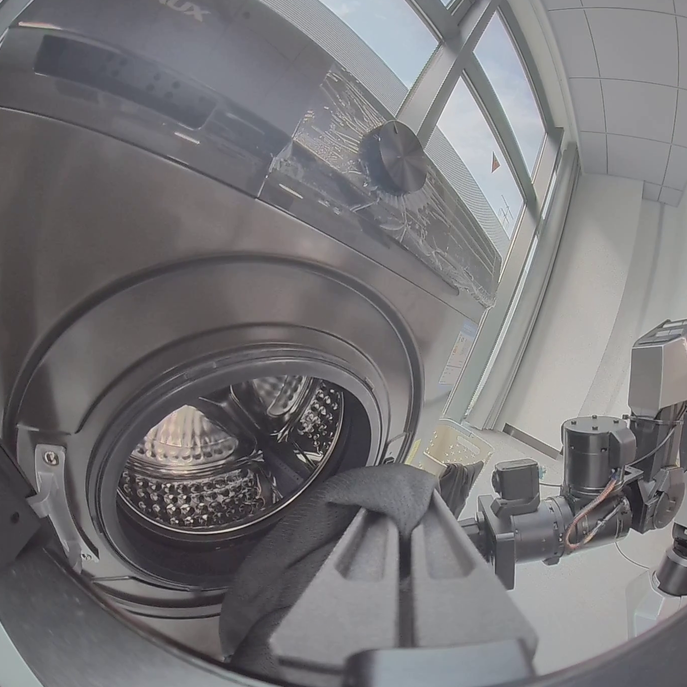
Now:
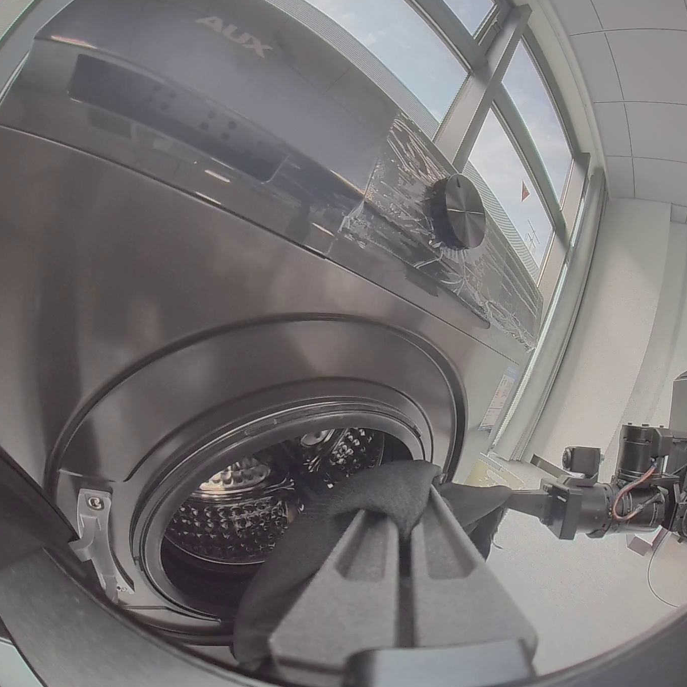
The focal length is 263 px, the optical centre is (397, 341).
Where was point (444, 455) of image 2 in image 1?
[404, 414]
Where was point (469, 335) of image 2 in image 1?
[416, 285]
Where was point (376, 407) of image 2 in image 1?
[321, 355]
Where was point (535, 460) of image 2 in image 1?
[508, 429]
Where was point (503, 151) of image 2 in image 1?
[476, 124]
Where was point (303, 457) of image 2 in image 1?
[271, 427]
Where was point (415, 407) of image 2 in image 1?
[365, 359]
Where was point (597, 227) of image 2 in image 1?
[569, 201]
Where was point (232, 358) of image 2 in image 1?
[172, 299]
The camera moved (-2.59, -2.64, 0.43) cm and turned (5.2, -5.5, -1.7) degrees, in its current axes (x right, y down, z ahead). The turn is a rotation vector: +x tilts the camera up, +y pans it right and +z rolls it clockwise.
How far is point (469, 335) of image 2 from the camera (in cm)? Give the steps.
Match in image 1: (416, 285)
Lens distortion: small
With the camera's turn undone = (416, 285) rotated by (-5.2, 5.5, 1.7) degrees = (442, 310)
Parallax in x = 442 − 469 = -27 px
Pixels from centre = 442 − 397 = 45 px
Depth = (focal length × move right − pixels from centre × move ahead) / parallax = (263 × (-2.59) − 45 × 0.43) / (-27) = (-681.17 − 19.35) / (-27) = -700.52 / (-27) = 25.9 cm
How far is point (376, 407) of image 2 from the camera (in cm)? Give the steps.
Match in image 1: (321, 355)
Lens distortion: small
With the camera's turn undone = (321, 355) rotated by (-5.2, 5.5, 1.7) degrees = (346, 377)
Parallax in x = 346 − 376 = -30 px
Pixels from centre = 346 − 397 = -51 px
Depth = (focal length × move right − pixels from centre × move ahead) / parallax = (263 × (-2.59) − (-51) × 0.43) / (-30) = (-681.17 − (-21.93)) / (-30) = -659.24 / (-30) = 22.0 cm
